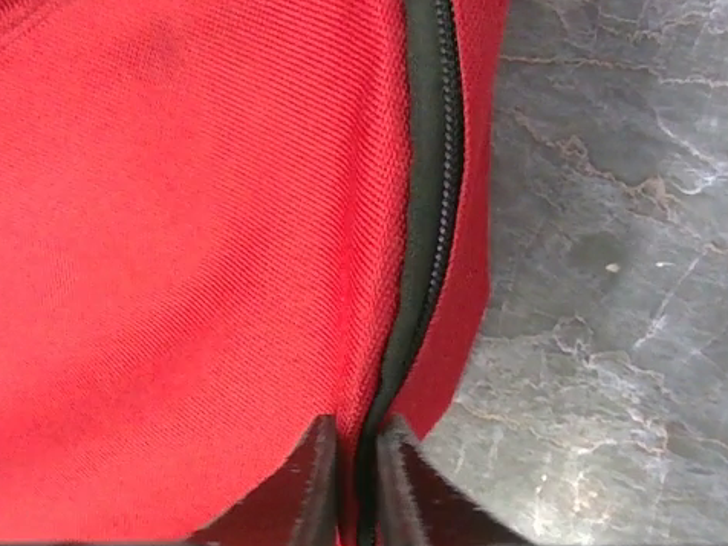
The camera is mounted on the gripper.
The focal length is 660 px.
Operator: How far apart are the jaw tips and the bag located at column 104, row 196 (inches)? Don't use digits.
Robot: four inches
